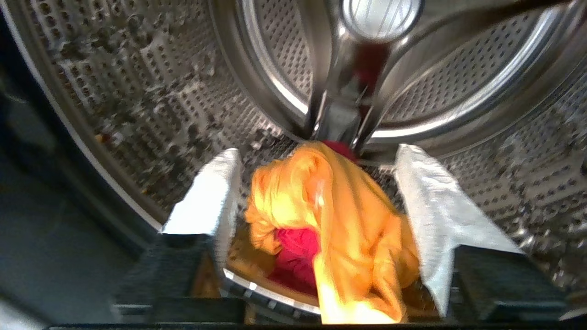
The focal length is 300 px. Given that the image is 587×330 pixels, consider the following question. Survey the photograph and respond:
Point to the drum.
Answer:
[137, 105]

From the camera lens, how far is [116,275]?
223 mm

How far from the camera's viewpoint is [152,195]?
265 millimetres

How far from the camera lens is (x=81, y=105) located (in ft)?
0.77

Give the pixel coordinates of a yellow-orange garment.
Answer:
(353, 220)

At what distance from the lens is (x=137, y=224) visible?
9.83 inches
